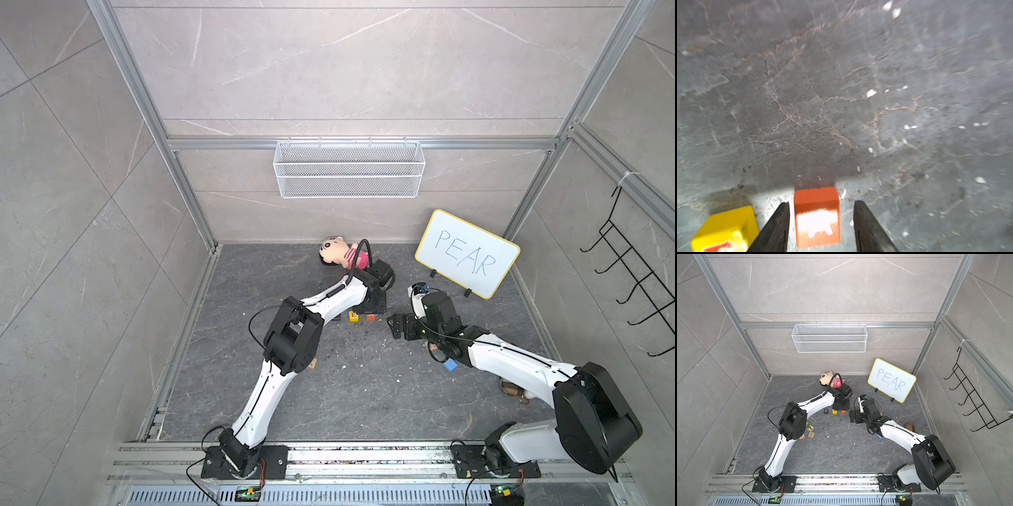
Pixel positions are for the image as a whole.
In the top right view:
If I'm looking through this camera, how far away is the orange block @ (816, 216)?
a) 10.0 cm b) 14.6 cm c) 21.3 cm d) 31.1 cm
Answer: a) 10.0 cm
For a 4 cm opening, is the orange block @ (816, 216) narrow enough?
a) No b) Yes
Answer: b) Yes
